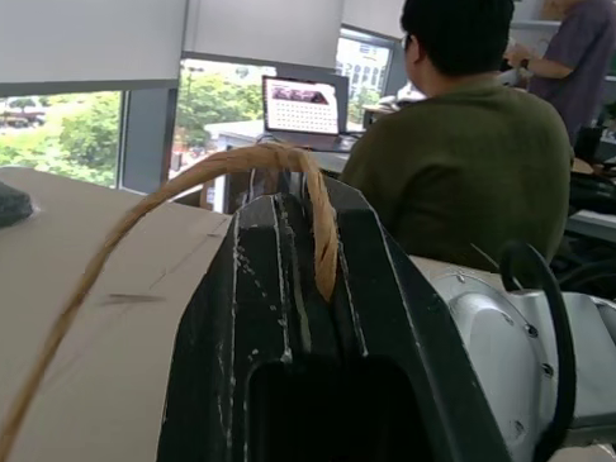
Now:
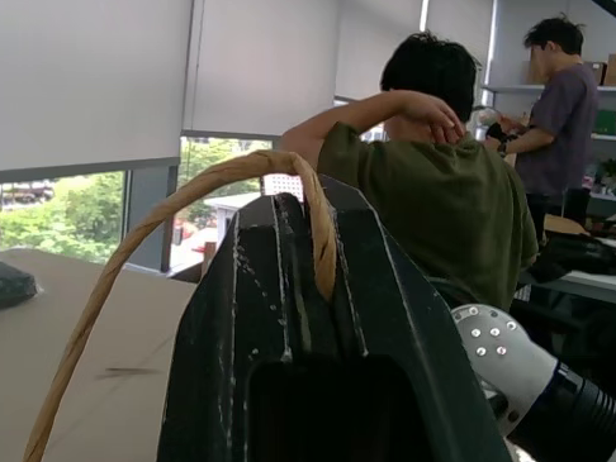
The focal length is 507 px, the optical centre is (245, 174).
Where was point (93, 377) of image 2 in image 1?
[95, 303]
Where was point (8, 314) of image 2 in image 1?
[1, 234]
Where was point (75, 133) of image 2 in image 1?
[70, 49]
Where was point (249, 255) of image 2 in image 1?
on the gripper
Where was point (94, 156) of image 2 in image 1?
[90, 75]
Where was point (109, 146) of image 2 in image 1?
[106, 65]
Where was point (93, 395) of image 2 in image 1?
[95, 321]
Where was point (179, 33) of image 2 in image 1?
out of view
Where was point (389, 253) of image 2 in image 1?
on the gripper
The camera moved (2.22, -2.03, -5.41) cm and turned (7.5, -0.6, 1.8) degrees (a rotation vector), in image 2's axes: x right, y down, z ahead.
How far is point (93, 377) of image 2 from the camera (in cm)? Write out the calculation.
In image 1: (95, 303)
Lens distortion: small
With the camera's turn undone = (95, 303) rotated by (-7.5, 0.6, -1.8) degrees = (100, 381)
Disparity in x = 100 - 93 = 7 px, too small to triangulate
Depth ≈ 47.8 cm
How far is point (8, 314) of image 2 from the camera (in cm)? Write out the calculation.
In image 1: (1, 234)
Lens distortion: small
With the camera's turn undone = (1, 234) rotated by (-7.5, 0.6, -1.8) degrees = (4, 310)
Disparity in x = 4 - 8 = -4 px, too small to triangulate
Depth ≈ 60.0 cm
